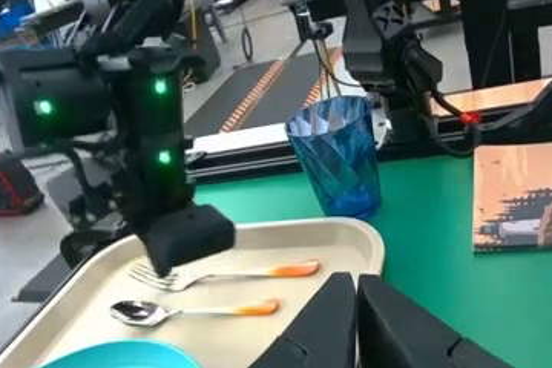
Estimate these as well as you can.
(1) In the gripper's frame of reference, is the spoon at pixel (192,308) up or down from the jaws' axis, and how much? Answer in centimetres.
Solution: down by 20.1cm
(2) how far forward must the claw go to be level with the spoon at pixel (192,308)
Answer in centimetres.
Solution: 32.1cm
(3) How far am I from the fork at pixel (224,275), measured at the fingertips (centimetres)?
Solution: 42.0cm
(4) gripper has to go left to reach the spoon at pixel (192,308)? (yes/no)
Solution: yes
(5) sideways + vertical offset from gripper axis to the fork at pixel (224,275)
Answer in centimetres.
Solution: left by 10.1cm; down by 18.6cm
